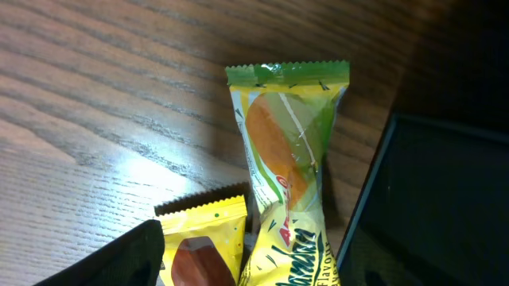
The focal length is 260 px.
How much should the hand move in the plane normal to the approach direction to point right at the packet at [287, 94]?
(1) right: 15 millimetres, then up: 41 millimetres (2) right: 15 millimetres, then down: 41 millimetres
1
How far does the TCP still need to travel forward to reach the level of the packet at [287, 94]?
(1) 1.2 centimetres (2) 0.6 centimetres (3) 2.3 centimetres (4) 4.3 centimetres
4
